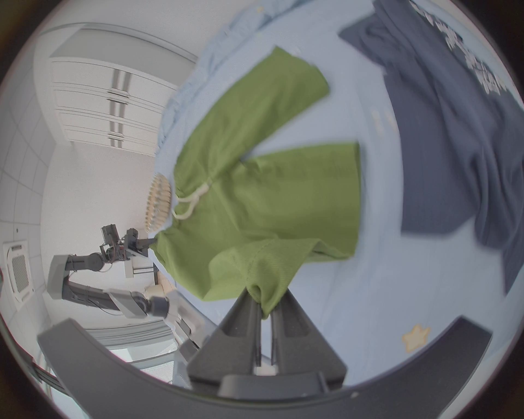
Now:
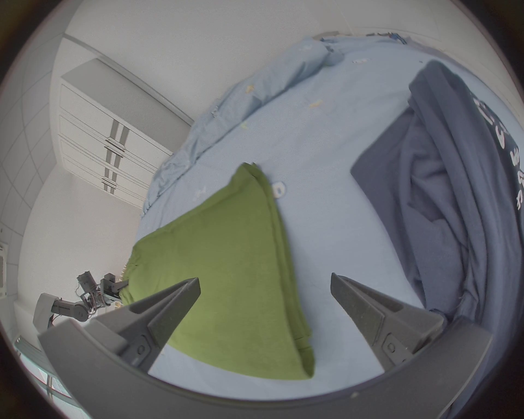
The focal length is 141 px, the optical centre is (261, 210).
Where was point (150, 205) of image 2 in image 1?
[166, 134]
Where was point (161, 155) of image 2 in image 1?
[168, 92]
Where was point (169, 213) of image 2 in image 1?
[195, 117]
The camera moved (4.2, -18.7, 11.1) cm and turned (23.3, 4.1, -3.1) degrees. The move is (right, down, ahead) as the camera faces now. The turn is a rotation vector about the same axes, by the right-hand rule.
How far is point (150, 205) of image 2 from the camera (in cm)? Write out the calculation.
Same point in image 1: (166, 134)
Lens distortion: too large to triangulate
Depth ≈ 87.5 cm
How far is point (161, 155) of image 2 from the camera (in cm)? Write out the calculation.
Same point in image 1: (168, 92)
Lens distortion: too large to triangulate
Depth ≈ 112.5 cm
